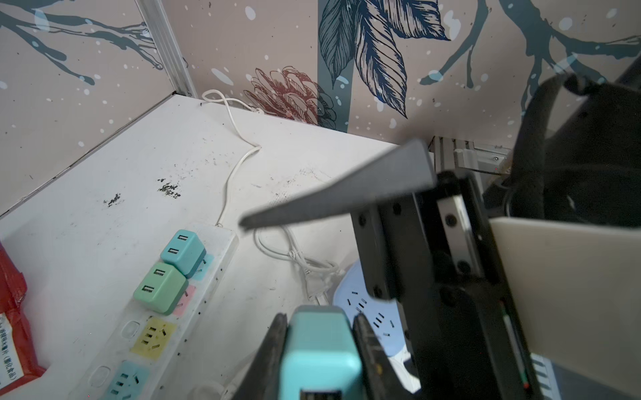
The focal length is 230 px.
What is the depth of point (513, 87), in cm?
43.3
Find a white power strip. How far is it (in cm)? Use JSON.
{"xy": [123, 375], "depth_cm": 23.4}
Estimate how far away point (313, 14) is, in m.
0.44
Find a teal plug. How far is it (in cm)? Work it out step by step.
Position in the image: (321, 365)
Edge pixels: (283, 352), (358, 352)
Span in the image = 358 − 283 = 75 px
Real span ≈ 2.3 cm
Distance = focal length × real span ÷ span in the image = 230 × 2.3 ÷ 75 = 7.1 cm
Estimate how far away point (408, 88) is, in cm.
49.2
